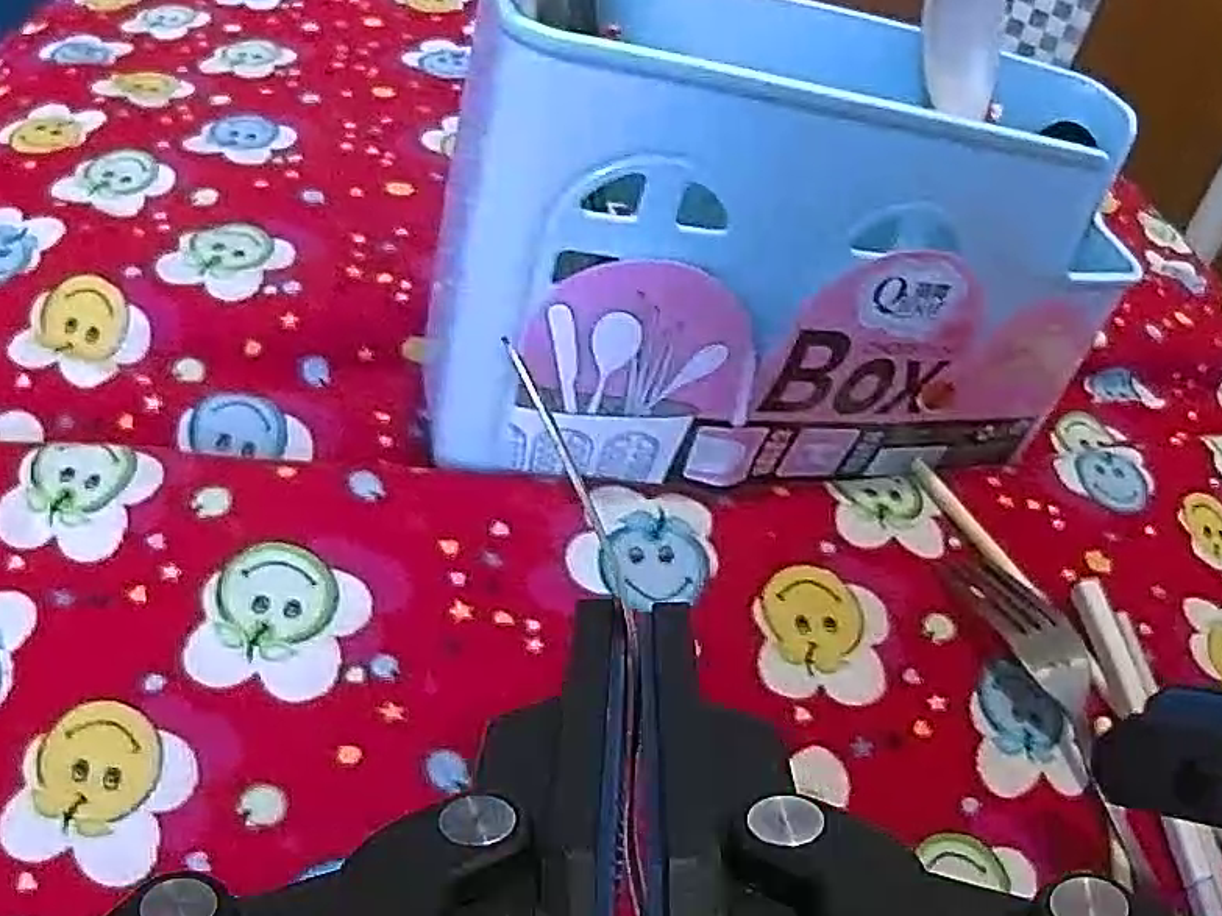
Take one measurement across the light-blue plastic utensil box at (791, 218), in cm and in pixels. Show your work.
Real span ≈ 12.5 cm
Opposite edges: (767, 477), (812, 1)
Apparent span = √((812 − 767)² + (477 − 1)²) = 478 px
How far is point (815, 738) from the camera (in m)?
0.20
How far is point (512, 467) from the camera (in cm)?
23.6
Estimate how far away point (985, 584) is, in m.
0.23
